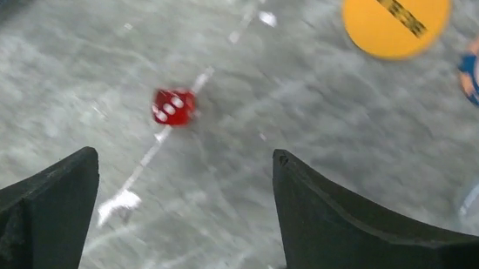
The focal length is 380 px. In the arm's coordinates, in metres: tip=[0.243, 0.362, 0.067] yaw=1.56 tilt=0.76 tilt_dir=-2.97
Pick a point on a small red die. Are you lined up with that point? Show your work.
Small red die: at (172, 107)
Spot straight below the gripper: (206, 131)
Error right in the picture ~ -0.014 m
Error up in the picture ~ 0.015 m
Picture right, in the arm's axes = (cos(yaw), sin(yaw)) = (cos(1.56), sin(1.56)) = (0.011, 1.000)
Picture up, in the arm's axes = (-sin(yaw), cos(yaw)) = (-1.000, 0.011)
Move = error right * picture right + error up * picture up = -0.014 * (0.011, 1.000) + 0.015 * (-1.000, 0.011) = (-0.015, -0.014) m
New position = tip + move = (0.243, 0.362) + (-0.015, -0.014) = (0.228, 0.348) m
Distance to move = sqrt((-0.015)**2 + (-0.014)**2) = 0.021 m
Lined up (within 0.02 m)? 0.021 >= 0.02, so no
